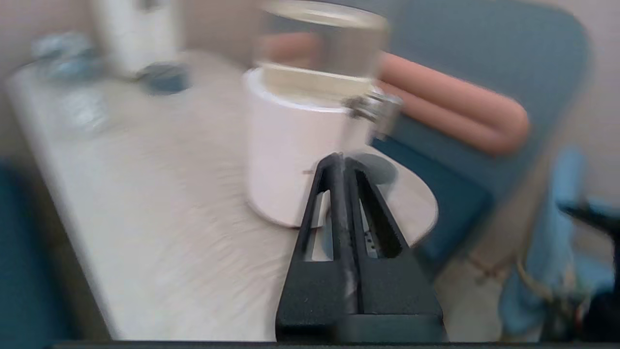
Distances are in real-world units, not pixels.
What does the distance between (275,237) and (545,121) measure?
1062 millimetres

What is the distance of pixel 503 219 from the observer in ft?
4.371

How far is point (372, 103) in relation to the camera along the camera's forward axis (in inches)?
17.41

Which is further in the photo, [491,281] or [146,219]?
[491,281]

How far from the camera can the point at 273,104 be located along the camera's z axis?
0.447 m

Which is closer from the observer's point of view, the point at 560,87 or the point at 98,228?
the point at 98,228

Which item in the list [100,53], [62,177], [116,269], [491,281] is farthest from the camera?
[491,281]

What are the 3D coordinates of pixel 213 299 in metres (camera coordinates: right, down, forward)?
(-0.140, 0.174, 0.451)

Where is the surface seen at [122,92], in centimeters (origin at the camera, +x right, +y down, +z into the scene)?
(-57.0, -26.0, 95.0)

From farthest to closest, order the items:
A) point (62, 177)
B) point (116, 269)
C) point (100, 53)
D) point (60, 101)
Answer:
point (100, 53) > point (60, 101) > point (62, 177) > point (116, 269)

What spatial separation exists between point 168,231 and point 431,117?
1095 millimetres

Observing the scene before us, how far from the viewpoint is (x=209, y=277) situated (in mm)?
479

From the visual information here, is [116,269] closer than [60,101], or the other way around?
[116,269]

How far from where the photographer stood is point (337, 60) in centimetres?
41.5

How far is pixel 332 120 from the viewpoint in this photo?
1.451 feet

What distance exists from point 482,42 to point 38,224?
154.1 cm

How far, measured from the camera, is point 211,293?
0.459 m

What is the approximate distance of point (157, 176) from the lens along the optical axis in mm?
655

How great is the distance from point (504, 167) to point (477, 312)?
618 millimetres

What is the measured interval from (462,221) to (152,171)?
0.990 metres

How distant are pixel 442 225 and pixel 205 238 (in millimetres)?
828

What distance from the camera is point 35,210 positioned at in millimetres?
963

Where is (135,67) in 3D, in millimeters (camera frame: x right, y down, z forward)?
(-567, -360, 1013)
